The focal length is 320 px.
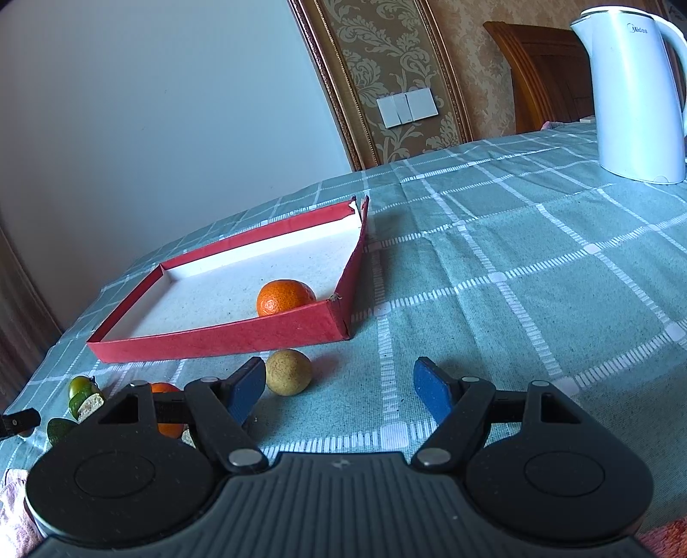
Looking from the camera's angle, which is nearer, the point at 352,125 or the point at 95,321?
the point at 95,321

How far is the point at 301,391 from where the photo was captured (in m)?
0.186

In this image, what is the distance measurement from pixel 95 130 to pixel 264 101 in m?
0.550

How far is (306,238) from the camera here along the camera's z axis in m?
0.375

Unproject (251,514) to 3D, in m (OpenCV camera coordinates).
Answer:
(-0.014, 0.036, 0.040)

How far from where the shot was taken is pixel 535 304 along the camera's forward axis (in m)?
0.178

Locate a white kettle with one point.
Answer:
(635,99)

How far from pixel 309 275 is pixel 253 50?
2.567 ft

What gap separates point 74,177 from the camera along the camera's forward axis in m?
0.721

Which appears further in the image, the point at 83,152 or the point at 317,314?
the point at 83,152

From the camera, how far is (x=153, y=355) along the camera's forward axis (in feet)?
0.858

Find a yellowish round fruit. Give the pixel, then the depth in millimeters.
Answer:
(288, 371), 176 millimeters

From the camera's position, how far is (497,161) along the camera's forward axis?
439 mm

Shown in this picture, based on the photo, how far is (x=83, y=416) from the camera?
18.1cm

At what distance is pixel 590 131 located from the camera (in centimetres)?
47.7

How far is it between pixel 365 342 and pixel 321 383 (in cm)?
4.0

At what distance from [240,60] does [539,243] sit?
0.877m

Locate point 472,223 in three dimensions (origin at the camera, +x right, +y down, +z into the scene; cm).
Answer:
(12.8, -6.1, 28.9)

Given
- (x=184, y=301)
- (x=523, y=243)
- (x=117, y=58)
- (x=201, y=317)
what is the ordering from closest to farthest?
(x=523, y=243) → (x=201, y=317) → (x=184, y=301) → (x=117, y=58)
